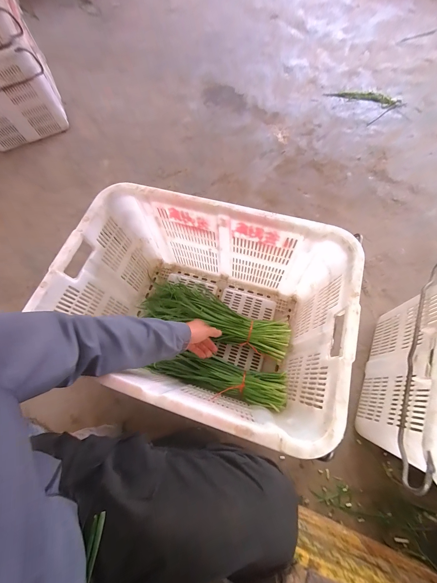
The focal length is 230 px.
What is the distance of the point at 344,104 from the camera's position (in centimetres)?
130.5

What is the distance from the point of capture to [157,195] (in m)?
0.594

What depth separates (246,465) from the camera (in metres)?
0.340

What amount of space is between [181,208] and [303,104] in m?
1.282

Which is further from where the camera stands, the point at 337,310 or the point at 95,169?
the point at 95,169

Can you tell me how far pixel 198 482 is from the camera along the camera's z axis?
326mm

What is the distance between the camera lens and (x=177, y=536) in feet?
0.951

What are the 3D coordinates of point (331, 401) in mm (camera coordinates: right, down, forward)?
(207, 202, 423)

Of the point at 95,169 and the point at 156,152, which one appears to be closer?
the point at 95,169

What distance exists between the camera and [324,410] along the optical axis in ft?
1.446

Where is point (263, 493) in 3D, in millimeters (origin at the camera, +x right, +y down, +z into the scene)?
(59, 265, 303)

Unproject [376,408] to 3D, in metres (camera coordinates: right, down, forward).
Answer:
(0.419, 0.311, 0.614)

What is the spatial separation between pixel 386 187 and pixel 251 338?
0.959 metres

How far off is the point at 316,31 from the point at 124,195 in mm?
2163

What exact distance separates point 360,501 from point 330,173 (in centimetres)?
123.7

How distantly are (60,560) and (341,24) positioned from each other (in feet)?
9.375

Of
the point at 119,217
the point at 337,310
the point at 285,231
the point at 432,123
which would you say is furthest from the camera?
the point at 432,123

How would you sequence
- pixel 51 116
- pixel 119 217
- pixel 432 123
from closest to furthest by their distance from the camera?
pixel 119 217 < pixel 51 116 < pixel 432 123

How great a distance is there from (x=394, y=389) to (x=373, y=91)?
164.5 cm

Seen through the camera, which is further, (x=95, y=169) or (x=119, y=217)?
(x=95, y=169)

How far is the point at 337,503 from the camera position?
644 millimetres

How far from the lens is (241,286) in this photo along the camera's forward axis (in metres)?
0.877

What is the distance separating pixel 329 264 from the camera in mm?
611
